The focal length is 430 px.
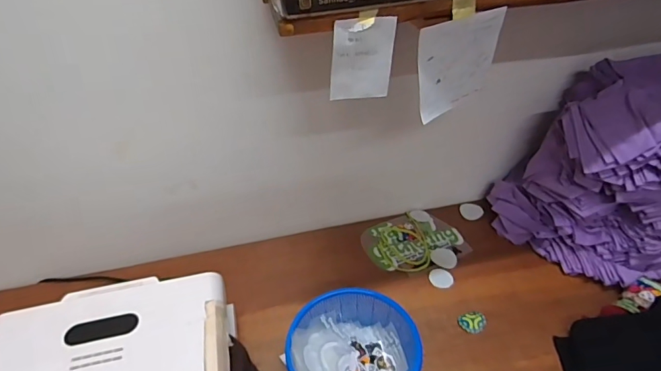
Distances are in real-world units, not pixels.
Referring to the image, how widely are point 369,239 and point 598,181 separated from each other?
52.4 centimetres

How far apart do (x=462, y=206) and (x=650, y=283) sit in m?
0.445

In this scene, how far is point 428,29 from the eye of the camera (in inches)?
21.16

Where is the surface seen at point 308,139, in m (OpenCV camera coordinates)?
(-0.053, -0.115, 1.073)

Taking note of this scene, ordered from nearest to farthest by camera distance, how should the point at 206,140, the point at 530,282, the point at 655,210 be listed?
the point at 655,210 < the point at 530,282 < the point at 206,140

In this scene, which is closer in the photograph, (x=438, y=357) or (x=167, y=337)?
(x=167, y=337)

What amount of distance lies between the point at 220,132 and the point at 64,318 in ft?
1.724

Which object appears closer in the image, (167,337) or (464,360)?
(167,337)

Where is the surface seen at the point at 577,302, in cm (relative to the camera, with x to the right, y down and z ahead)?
(53.6, 25.4, 93.3)

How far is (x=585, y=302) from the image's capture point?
930mm

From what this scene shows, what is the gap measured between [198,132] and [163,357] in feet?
1.859

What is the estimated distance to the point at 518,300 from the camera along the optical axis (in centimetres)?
95.5

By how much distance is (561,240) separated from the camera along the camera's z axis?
0.994 meters

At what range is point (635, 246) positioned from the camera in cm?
90.4

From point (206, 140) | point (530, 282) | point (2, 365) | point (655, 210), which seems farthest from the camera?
point (206, 140)

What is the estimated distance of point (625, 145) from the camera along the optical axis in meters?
0.801

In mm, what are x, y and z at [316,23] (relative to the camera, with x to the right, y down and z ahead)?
(-16, -187, 500)

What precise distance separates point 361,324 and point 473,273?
32.2 cm

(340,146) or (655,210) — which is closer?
(655,210)

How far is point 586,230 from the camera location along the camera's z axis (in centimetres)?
95.4

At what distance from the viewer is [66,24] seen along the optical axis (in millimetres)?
1041

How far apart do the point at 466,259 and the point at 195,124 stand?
750 mm

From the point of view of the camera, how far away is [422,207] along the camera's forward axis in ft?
3.831
